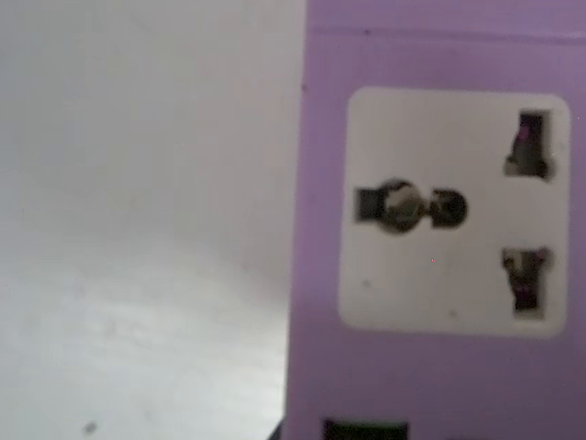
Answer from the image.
[request] What is the Euclidean distance between the point at [152, 339] and the purple power strip @ [460, 46]?
[reply] 12.4 centimeters
[request] Distance of the purple power strip @ [460, 46] from the lens?
[reply] 5.9 centimeters
[request] So how far away from us is the point at [271, 339] in this picture?
[reply] 15.3 centimeters
[request] For this image, determine the depth of the point at [87, 113].
[reply] 14.3 centimeters
[request] How far apart, point to point, are the point at [218, 299] and the point at [87, 113]?
[reply] 5.8 centimeters
